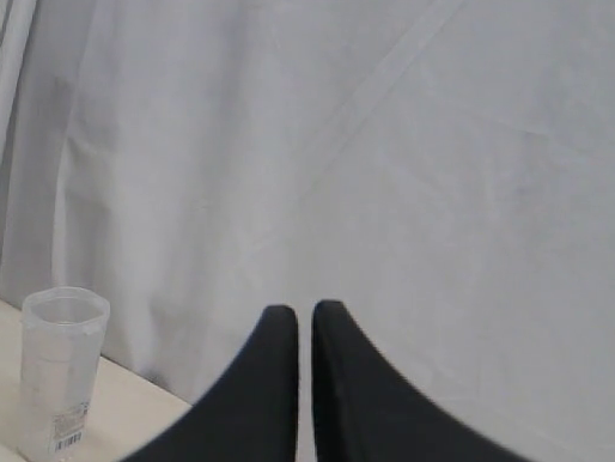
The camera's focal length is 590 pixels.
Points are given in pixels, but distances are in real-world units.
<question>distance the spot at (81, 402) and the spot at (273, 102)</question>
<answer>Just about 393 mm.</answer>
<question>depth from camera for the spot at (164, 423)</question>
<answer>740 mm.</answer>
<question>I want to know how far the spot at (126, 226) is from the camera.</question>
<answer>Its depth is about 779 mm.</answer>
<question>Find the depth of the spot at (86, 44).</question>
<answer>About 759 mm.</answer>
<question>Relative to the camera, is the spot at (378, 394) farther off than the spot at (582, 172)? (yes/no)</question>
<answer>no</answer>
